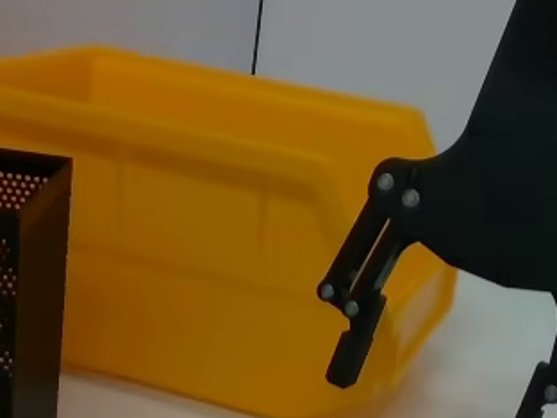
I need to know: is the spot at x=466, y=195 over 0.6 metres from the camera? nope
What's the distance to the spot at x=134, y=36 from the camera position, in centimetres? about 71.5 centimetres
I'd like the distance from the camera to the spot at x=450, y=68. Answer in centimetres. about 84.0 centimetres
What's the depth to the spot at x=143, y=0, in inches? about 28.2 inches
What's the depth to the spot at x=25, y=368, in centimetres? about 37.0 centimetres
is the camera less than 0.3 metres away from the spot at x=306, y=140 nope
